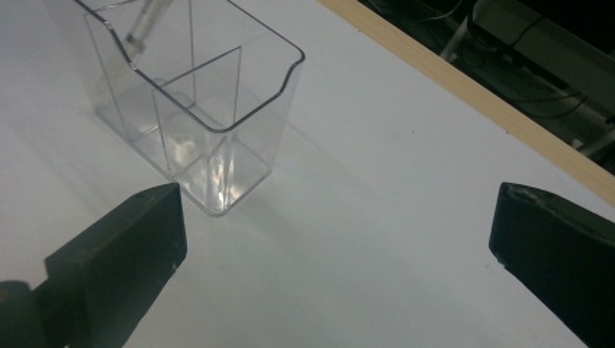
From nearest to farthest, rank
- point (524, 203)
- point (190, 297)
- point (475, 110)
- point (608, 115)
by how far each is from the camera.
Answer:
point (524, 203)
point (190, 297)
point (475, 110)
point (608, 115)

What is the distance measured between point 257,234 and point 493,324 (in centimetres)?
17.0

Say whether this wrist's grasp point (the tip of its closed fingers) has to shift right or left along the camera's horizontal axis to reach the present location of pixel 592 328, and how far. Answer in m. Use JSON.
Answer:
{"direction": "right", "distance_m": 0.048}

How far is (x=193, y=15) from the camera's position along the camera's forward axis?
7.32 inches

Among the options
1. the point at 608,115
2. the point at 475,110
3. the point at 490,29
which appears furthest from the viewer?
the point at 608,115

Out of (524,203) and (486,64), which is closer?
(524,203)

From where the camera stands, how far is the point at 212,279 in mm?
185

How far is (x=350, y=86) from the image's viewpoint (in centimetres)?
31.4

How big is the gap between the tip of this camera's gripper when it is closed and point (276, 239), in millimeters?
106

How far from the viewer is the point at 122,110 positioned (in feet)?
0.615

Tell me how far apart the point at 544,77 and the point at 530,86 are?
75 millimetres

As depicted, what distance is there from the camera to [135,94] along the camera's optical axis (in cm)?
15.9

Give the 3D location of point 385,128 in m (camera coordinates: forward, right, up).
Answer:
(0.291, 0.072, 0.042)

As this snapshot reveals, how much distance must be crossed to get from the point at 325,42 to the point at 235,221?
0.761ft

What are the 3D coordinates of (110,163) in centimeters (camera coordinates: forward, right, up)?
(20.9, -13.0, 0.7)

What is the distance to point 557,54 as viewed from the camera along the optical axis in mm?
1246

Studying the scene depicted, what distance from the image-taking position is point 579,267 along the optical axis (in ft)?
0.208

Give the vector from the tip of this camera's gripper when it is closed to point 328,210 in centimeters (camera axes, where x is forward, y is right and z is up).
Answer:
(11.7, 0.7, -2.1)

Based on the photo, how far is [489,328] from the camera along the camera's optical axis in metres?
0.209

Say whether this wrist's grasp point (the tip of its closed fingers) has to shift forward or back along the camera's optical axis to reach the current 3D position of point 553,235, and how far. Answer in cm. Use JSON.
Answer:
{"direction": "back", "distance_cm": 4.5}

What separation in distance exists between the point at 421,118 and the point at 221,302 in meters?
0.245

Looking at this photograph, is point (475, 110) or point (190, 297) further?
point (475, 110)

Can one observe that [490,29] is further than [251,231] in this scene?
Yes

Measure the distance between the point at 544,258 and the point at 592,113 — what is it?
2.123 meters

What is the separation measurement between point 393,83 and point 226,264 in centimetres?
24.9

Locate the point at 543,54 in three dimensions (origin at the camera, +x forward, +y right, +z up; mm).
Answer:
(1278, 966, 487)

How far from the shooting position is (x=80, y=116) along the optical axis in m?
0.222
